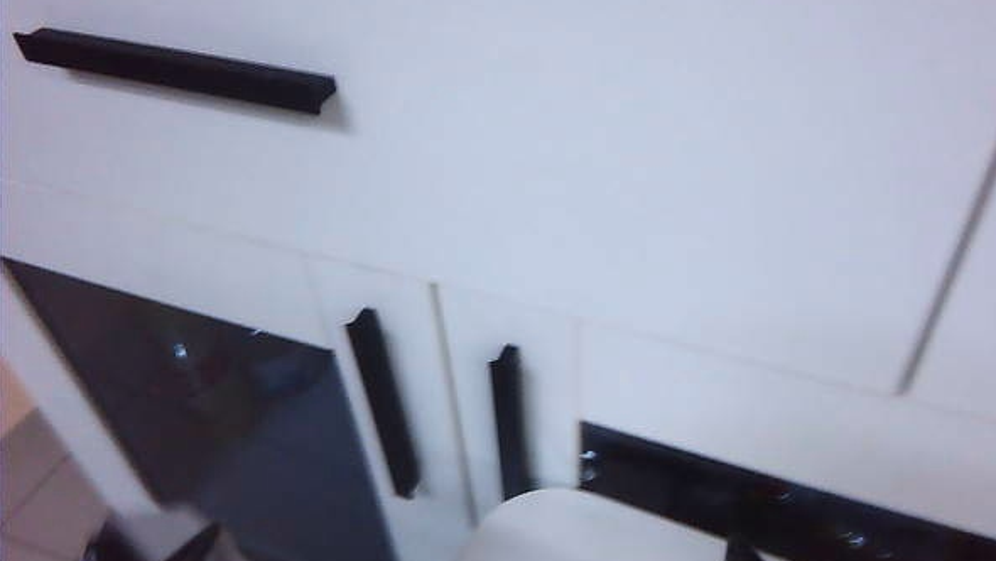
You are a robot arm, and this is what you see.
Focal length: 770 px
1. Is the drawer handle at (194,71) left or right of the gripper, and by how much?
Left 13.4cm.
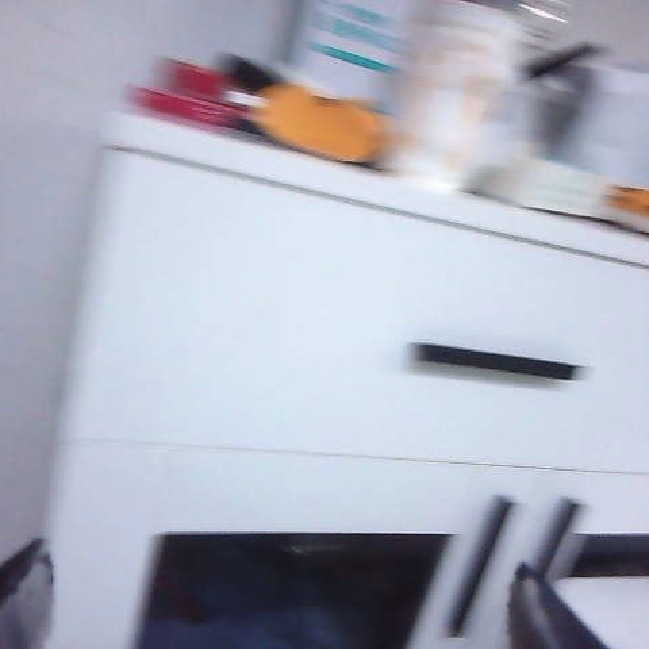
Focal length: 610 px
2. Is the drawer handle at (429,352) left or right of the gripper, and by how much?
Right 8.1cm.
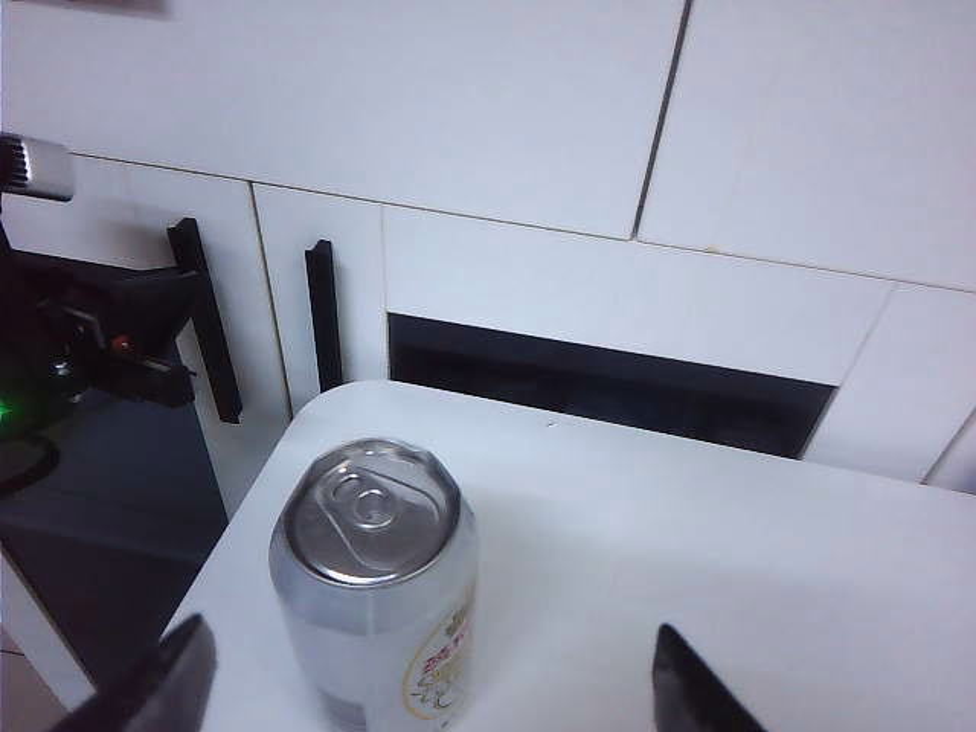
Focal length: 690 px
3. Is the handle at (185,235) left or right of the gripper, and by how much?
Left 16.7cm.
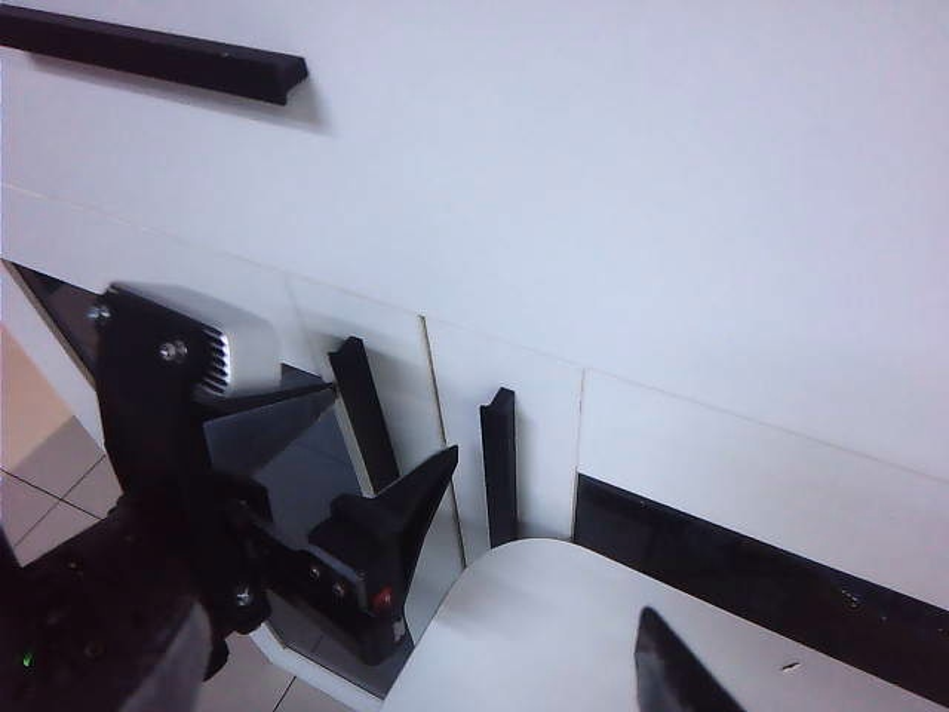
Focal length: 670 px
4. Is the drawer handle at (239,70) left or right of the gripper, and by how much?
Left 7.0cm.
